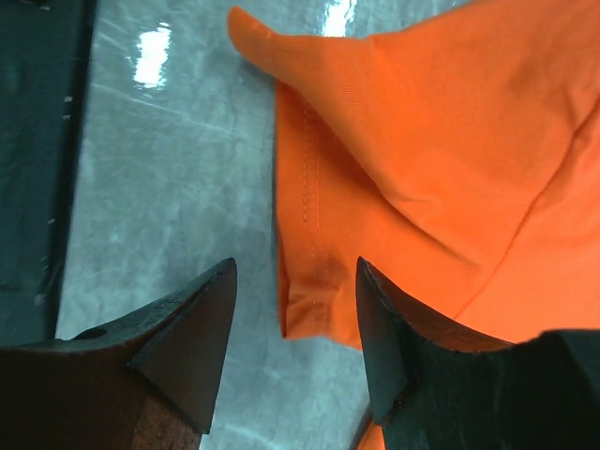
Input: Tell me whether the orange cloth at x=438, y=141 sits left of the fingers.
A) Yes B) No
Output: B)
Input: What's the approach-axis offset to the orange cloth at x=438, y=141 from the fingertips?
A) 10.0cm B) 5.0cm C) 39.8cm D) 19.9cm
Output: B)
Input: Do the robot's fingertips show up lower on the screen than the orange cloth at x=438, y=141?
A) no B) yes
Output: B)
